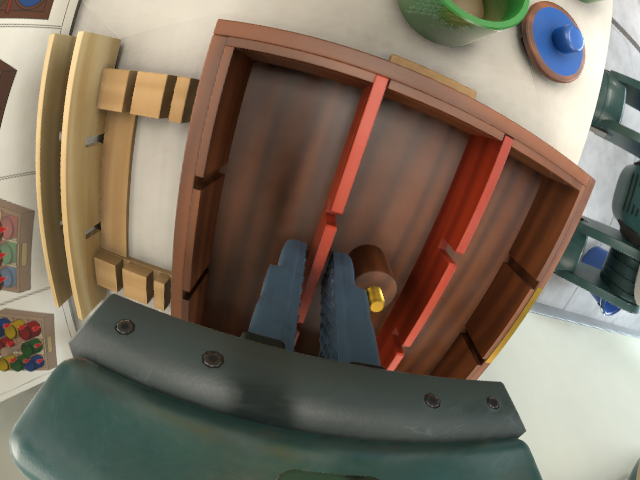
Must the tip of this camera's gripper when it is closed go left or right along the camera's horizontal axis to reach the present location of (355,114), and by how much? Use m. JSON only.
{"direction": "right", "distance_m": 0.020}

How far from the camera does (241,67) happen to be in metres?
0.112

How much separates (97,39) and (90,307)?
0.178 metres

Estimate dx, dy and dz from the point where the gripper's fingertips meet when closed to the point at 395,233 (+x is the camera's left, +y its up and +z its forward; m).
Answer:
(-0.045, 0.015, 0.010)

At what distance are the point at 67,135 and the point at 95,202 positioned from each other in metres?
0.056

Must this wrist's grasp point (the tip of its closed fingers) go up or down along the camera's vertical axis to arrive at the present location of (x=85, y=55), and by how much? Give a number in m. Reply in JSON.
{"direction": "up", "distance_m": 0.106}

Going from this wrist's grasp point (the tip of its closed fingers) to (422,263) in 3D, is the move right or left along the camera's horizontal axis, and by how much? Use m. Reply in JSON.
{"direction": "right", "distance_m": 0.060}

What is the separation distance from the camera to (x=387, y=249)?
0.546ft

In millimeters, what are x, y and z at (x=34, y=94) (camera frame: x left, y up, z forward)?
(185, 94, 112)

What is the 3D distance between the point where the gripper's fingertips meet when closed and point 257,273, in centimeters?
4.2

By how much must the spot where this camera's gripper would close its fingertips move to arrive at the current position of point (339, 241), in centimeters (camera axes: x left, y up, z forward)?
(-1.4, 1.1, 1.3)

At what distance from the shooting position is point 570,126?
0.137 metres

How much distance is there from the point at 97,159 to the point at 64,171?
0.029m

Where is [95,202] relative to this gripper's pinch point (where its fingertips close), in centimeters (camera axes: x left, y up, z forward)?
(14.3, 3.6, 0.2)

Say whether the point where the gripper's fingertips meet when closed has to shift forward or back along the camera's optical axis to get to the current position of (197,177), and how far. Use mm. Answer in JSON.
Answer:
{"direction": "back", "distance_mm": 32}

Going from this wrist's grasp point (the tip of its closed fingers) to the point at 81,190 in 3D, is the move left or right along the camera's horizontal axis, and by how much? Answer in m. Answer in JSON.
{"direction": "left", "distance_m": 0.140}

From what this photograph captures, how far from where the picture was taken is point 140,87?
12.2 centimetres

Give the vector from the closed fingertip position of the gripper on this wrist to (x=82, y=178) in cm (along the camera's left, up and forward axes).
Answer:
(13.7, 4.8, -1.8)

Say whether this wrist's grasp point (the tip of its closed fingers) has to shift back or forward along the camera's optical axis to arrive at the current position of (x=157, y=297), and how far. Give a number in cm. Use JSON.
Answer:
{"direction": "forward", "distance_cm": 2.3}

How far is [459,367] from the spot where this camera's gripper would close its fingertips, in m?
0.129
